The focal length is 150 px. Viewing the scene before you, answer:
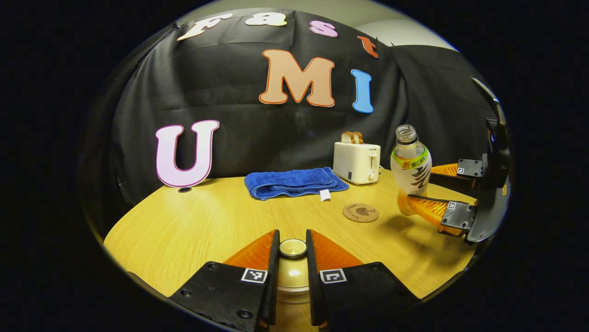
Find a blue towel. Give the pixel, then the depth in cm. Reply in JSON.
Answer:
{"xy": [294, 182], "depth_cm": 45.2}

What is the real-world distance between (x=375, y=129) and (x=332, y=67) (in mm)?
435

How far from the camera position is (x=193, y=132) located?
471 mm

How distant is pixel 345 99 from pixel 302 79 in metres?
0.243

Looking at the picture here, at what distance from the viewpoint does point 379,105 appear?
66.7cm

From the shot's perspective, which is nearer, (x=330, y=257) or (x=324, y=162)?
(x=330, y=257)

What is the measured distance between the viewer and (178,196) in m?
0.350

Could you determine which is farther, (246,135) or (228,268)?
(246,135)

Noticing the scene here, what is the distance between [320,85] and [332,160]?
409 millimetres

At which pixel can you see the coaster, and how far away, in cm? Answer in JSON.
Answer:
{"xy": [361, 213], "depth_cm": 28.5}

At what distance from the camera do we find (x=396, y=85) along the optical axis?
0.599 meters

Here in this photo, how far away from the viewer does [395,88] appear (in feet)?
1.982

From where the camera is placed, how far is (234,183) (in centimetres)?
50.5

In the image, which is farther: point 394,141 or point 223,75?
point 394,141

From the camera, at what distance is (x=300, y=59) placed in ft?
1.575

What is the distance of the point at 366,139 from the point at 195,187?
823 mm

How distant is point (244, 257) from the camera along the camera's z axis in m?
0.088

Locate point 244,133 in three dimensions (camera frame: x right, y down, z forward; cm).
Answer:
(-18.7, -15.5, 53.7)

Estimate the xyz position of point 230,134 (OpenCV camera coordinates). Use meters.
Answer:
(-0.241, -0.152, 0.521)

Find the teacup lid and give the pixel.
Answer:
(293, 248)
